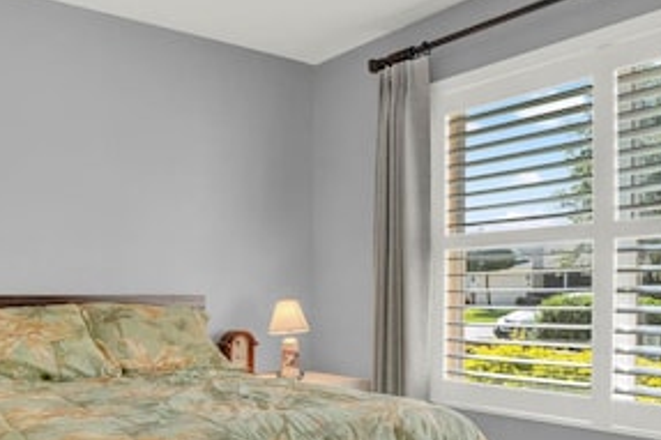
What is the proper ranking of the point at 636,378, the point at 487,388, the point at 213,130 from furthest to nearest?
the point at 213,130, the point at 487,388, the point at 636,378

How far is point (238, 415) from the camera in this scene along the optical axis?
2.22 m

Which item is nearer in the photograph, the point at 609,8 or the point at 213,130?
the point at 609,8

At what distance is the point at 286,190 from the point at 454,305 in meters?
1.43

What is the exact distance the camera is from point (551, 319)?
340 centimetres

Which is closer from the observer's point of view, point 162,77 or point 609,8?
point 609,8

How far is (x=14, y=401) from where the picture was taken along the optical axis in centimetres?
244

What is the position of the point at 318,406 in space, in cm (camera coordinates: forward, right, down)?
(234, -4, 61)

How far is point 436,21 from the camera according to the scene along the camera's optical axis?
4117 mm

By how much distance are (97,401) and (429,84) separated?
2.47 metres

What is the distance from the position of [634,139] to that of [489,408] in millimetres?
1432

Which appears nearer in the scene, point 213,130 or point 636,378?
point 636,378

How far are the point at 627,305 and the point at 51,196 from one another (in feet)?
9.28

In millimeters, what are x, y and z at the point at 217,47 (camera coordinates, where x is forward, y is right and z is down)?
(4526, -673, -1006)

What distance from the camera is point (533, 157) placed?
3.61m

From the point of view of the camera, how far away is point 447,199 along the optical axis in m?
3.99

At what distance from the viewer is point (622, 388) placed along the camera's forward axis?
3.08m

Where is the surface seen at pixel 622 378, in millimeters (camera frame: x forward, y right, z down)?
(3089, 1254, 686)

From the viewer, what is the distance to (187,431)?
2012 mm

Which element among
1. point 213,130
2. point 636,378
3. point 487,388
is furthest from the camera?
point 213,130

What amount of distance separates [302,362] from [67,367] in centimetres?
191

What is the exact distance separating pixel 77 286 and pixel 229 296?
3.08 feet

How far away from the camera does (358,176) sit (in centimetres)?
454
